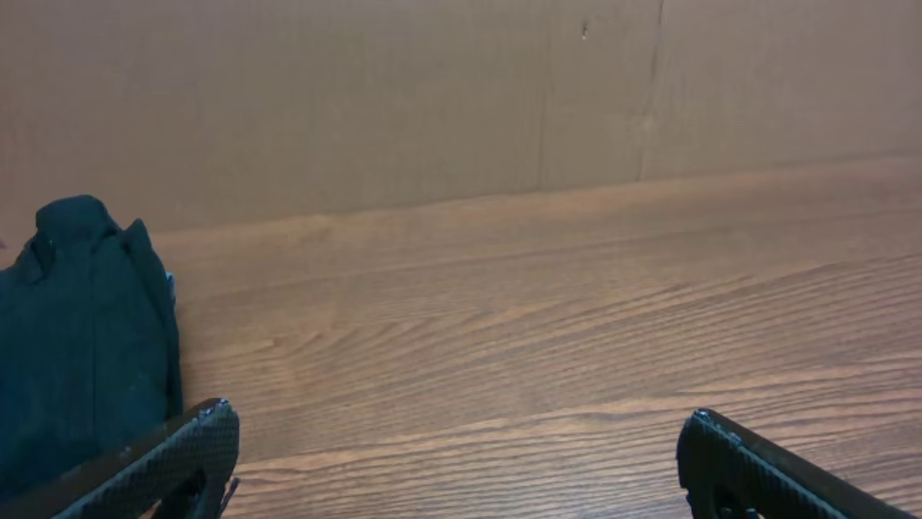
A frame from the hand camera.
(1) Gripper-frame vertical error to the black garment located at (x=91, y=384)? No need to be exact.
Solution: down 0.10 metres
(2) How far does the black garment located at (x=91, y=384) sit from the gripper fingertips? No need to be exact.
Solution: 0.25 metres
